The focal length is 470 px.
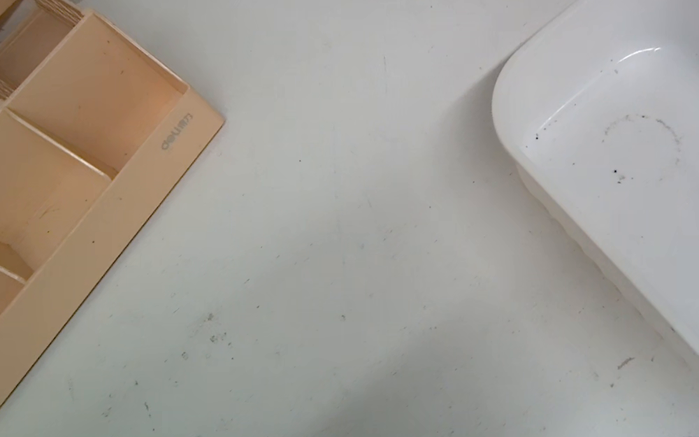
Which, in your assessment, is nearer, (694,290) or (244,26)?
(694,290)

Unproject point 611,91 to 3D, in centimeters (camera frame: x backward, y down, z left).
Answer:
(-28.7, -8.0, -17.7)

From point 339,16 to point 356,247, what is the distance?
200 mm

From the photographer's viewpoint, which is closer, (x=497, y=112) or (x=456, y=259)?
(x=497, y=112)

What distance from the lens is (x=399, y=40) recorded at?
375mm

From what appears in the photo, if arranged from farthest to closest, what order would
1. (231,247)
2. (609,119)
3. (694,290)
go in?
(231,247)
(609,119)
(694,290)

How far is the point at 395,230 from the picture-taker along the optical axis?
317 mm

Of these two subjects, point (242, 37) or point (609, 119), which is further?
point (242, 37)

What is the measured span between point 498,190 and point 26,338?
1.097 feet

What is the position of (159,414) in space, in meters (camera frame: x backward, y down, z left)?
(-0.340, 0.117, 0.116)

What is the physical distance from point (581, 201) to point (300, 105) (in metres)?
0.228

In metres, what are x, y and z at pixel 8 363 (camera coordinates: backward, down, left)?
(-0.374, 0.090, 0.221)

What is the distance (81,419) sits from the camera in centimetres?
36.2

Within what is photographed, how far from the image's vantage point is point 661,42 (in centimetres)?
28.1

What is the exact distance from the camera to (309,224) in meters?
0.346

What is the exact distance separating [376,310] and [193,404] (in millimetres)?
130

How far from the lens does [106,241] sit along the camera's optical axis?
15.08 inches

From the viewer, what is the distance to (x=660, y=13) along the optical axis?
0.885 ft

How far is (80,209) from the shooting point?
0.392 m

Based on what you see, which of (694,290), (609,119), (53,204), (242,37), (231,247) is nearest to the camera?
(694,290)

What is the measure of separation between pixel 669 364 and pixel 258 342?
249mm

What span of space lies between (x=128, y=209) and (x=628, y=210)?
34.7cm

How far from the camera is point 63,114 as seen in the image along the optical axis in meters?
0.380
